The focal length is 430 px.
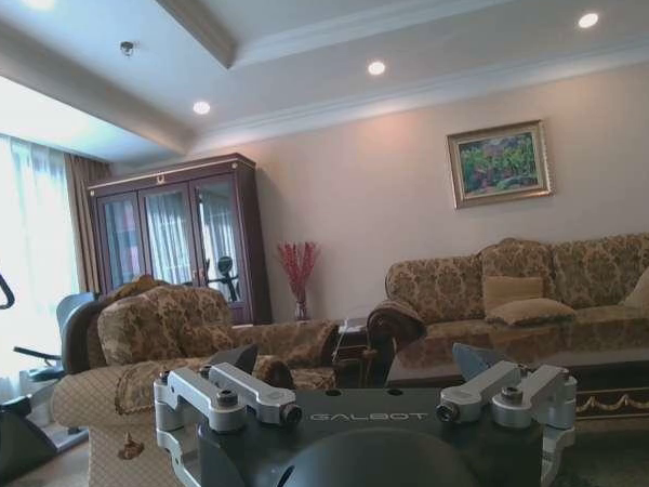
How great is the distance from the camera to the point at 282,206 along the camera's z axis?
4012 millimetres

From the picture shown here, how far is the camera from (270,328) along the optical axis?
252.6cm

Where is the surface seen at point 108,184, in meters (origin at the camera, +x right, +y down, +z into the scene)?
(-1.967, -0.536, 3.918)

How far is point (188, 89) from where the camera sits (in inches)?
131.93

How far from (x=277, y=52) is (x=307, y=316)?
208.5 centimetres

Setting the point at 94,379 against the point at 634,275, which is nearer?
the point at 94,379

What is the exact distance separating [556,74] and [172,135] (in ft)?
11.239

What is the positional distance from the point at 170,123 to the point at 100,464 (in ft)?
10.002

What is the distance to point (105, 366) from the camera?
5.783 ft

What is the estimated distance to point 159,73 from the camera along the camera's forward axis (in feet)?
10.028

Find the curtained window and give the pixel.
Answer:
(17,238)

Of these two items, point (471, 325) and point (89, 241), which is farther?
point (89, 241)

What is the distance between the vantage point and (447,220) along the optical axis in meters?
3.670

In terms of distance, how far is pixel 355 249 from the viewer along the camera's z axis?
383.9 cm

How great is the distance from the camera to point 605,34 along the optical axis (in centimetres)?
327.0

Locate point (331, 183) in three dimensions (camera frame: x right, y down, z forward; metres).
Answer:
(0.064, -0.547, 3.919)

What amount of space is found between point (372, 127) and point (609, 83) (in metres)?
1.949

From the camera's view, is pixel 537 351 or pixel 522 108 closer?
pixel 537 351
